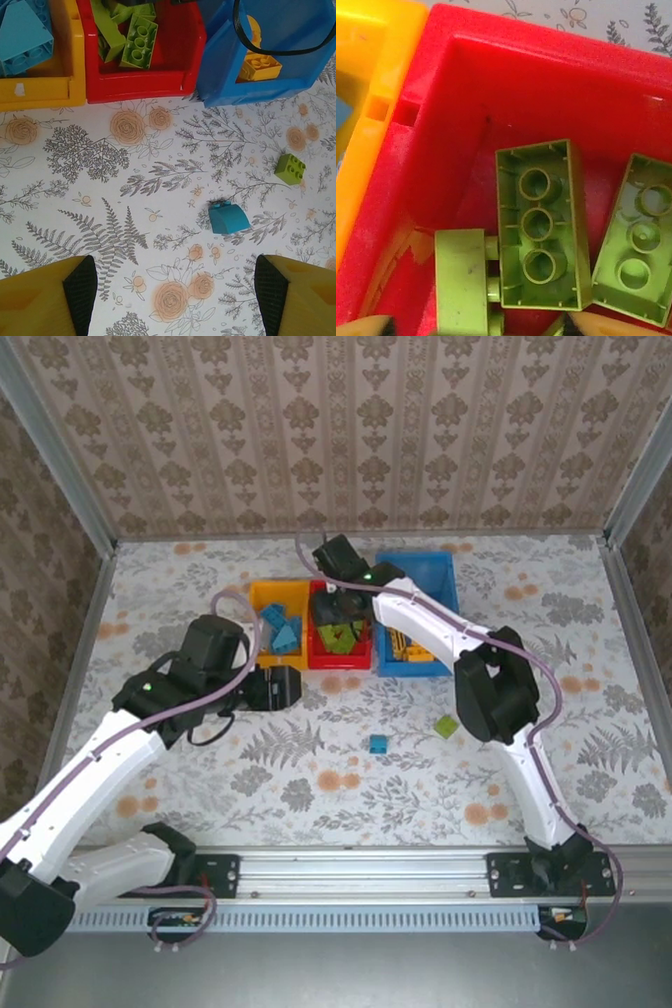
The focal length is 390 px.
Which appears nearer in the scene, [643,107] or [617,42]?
[643,107]

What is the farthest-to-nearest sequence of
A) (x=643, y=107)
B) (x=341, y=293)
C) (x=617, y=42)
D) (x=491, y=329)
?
(x=617, y=42), (x=491, y=329), (x=643, y=107), (x=341, y=293)

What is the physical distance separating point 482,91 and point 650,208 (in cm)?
8.3

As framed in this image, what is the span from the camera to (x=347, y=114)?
0.186 meters

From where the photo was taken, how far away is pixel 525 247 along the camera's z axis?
15.2 cm

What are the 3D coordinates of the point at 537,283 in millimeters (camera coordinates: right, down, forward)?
(12, 43, 143)

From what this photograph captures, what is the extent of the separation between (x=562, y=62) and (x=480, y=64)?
0.096ft

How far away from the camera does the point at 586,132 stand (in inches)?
6.25

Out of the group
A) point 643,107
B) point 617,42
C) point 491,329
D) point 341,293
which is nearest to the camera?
point 341,293

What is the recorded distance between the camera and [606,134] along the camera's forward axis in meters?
0.154

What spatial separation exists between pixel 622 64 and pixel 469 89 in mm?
54

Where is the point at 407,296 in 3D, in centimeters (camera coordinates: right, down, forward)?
(-3.6, 4.8, 14.0)

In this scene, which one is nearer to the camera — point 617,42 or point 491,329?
point 491,329

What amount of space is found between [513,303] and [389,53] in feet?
0.325

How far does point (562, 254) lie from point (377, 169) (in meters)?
0.078

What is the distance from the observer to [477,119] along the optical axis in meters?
0.162

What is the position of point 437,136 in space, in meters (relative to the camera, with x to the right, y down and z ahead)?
(-0.022, -0.010, 0.122)

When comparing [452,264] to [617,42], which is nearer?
[452,264]

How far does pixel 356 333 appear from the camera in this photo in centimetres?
7.6

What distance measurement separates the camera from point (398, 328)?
141mm

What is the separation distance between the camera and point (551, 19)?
0.637ft

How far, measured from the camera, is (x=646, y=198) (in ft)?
0.531
